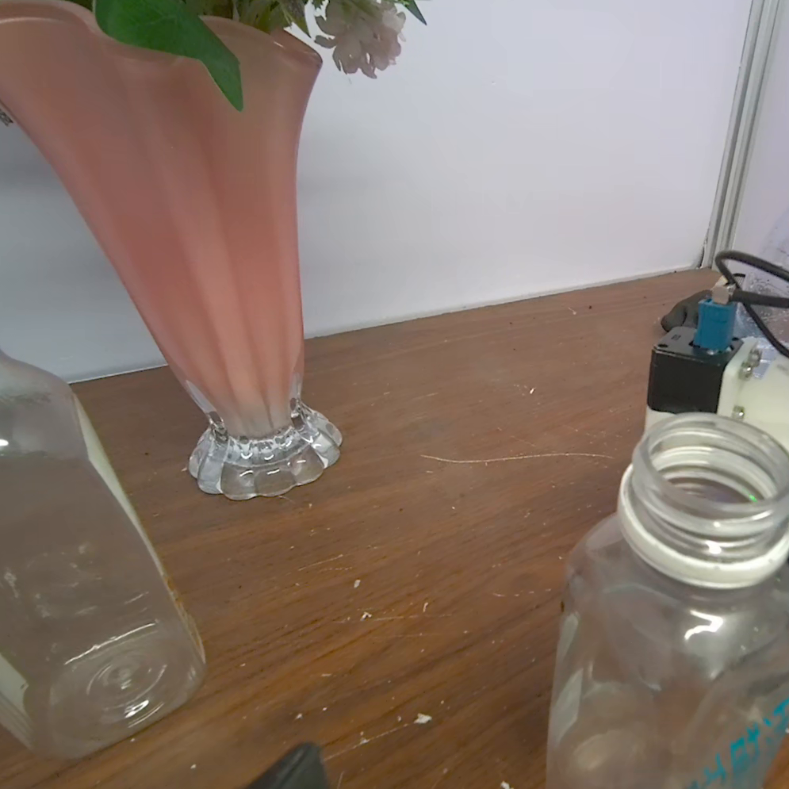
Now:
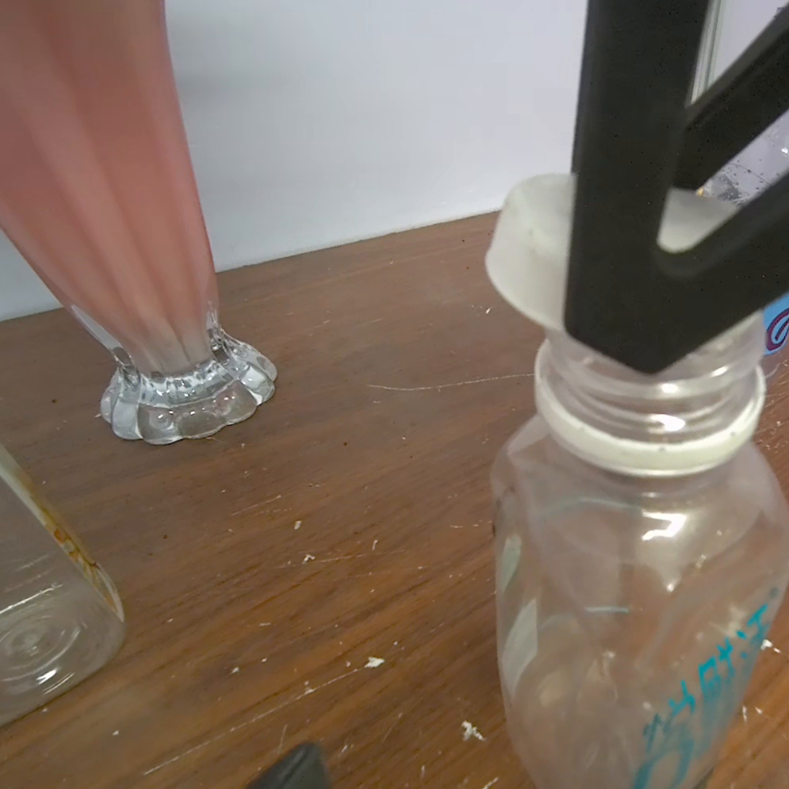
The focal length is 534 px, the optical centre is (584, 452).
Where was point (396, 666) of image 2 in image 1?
[442, 724]
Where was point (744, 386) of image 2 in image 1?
[781, 525]
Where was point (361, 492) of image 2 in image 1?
[414, 557]
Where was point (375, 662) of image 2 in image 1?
[423, 719]
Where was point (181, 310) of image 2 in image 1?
[273, 384]
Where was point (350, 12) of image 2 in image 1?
[429, 129]
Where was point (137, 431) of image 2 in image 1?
[219, 487]
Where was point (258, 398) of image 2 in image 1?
[326, 462]
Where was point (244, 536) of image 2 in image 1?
[309, 591]
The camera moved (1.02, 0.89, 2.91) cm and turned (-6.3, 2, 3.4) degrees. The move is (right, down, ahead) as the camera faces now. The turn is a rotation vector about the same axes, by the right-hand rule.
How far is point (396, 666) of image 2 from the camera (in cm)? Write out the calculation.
Match in image 1: (442, 724)
Lens distortion: small, but non-square pixels can throw off triangulation
Depth by eye ≈ 21.3 cm
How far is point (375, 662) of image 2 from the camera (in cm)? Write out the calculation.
Match in image 1: (423, 719)
Lens distortion: small, but non-square pixels can throw off triangulation
Depth by eye ≈ 21.4 cm
